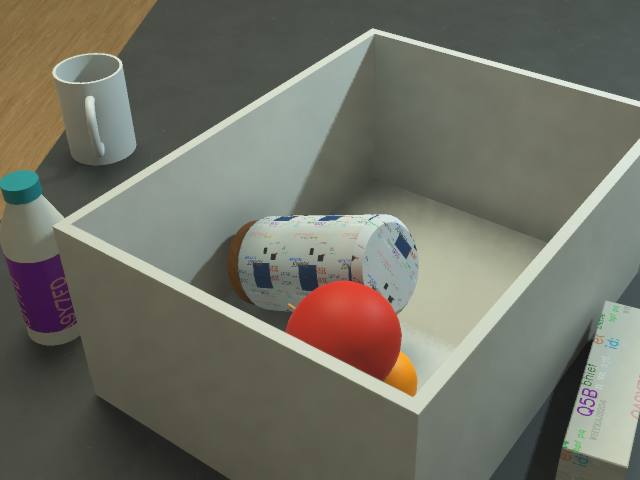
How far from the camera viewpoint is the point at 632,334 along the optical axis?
0.70 meters

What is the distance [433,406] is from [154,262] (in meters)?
0.30

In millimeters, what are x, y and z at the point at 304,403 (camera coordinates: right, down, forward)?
(-9, 99, 538)

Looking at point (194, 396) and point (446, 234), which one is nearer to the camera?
point (194, 396)

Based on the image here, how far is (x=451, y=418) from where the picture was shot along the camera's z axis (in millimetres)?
524

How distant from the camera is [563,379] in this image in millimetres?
723

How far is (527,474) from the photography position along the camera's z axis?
64.9 cm

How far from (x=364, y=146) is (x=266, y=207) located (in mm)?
160

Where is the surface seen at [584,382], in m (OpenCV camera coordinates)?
(0.198, 0.107, 0.665)

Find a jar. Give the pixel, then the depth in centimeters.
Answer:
[321, 256], 68.8 centimeters

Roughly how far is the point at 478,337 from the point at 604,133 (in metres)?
0.33

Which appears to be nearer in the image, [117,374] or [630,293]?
[117,374]

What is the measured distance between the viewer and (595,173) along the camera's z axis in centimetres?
79.2

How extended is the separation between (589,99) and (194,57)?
24.73 inches

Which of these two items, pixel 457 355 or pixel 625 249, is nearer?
pixel 457 355

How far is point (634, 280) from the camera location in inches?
32.29

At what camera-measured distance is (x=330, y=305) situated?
1.944 ft

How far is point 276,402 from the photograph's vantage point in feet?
1.83
